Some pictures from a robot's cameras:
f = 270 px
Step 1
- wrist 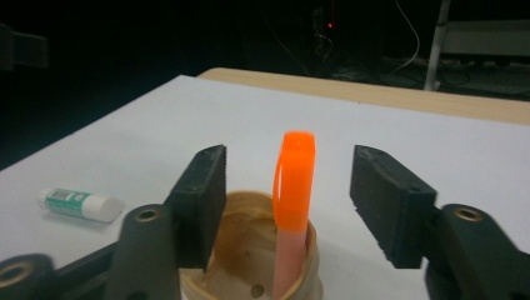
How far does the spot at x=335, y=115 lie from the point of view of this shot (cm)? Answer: Along the camera's viewing axis, the spot at x=335, y=115 is 36 cm out.
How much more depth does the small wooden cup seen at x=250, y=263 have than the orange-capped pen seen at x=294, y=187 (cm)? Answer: How much farther the small wooden cup seen at x=250, y=263 is than the orange-capped pen seen at x=294, y=187 from the camera: 9 cm.
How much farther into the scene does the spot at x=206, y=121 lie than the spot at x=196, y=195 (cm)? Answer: From the camera, the spot at x=206, y=121 is more distant than the spot at x=196, y=195 by 34 cm.
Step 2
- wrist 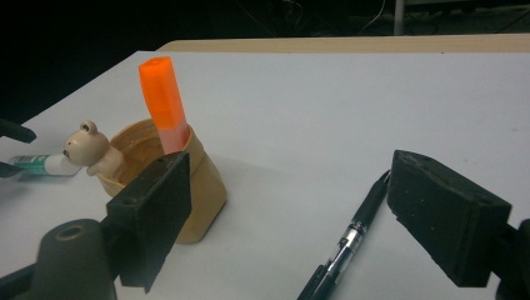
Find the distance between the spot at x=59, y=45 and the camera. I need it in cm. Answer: The camera's distance to the spot at x=59, y=45 comes out to 108 cm.
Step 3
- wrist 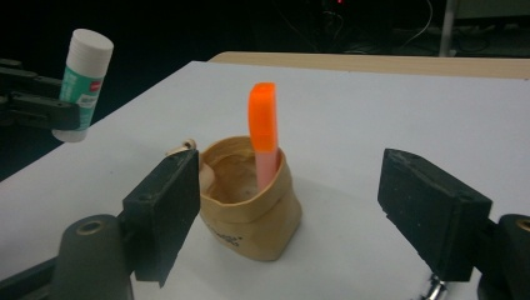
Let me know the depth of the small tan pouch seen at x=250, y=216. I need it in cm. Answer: From the lens, the small tan pouch seen at x=250, y=216 is about 18 cm away.
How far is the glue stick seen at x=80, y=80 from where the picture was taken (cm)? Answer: From the lens, the glue stick seen at x=80, y=80 is about 20 cm away.
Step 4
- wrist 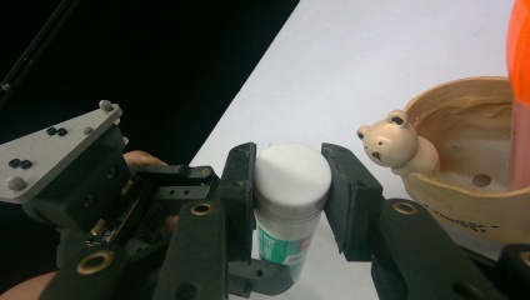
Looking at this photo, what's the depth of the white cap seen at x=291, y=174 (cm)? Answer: The camera sees the white cap seen at x=291, y=174 at a depth of 9 cm.
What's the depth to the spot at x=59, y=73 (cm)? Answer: In this image, the depth of the spot at x=59, y=73 is roughly 94 cm.
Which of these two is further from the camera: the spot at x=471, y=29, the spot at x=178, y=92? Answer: Out of the spot at x=471, y=29 and the spot at x=178, y=92, the one further from the camera is the spot at x=178, y=92.
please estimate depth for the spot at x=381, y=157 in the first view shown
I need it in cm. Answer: The z-distance from the camera to the spot at x=381, y=157 in the first view shown is 9 cm.
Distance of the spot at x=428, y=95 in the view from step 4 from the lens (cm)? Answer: The camera is separated from the spot at x=428, y=95 in the view from step 4 by 16 cm.
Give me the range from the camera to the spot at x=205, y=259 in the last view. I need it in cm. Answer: The estimated depth of the spot at x=205, y=259 in the last view from the camera is 5 cm.
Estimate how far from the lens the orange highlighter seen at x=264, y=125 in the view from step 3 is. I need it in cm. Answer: The camera sees the orange highlighter seen at x=264, y=125 in the view from step 3 at a depth of 17 cm.
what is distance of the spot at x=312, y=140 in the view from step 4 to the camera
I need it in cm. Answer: In camera coordinates, the spot at x=312, y=140 in the view from step 4 has a depth of 33 cm.
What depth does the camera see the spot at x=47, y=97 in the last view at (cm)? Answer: Along the camera's viewing axis, the spot at x=47, y=97 in the last view is 93 cm out.
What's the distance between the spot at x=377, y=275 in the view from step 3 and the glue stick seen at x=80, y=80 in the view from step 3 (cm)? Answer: The 3D distance between the spot at x=377, y=275 in the view from step 3 and the glue stick seen at x=80, y=80 in the view from step 3 comes to 26 cm.
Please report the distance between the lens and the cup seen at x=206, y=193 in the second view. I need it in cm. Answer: Relative to the camera, the cup seen at x=206, y=193 in the second view sits at a depth of 20 cm.
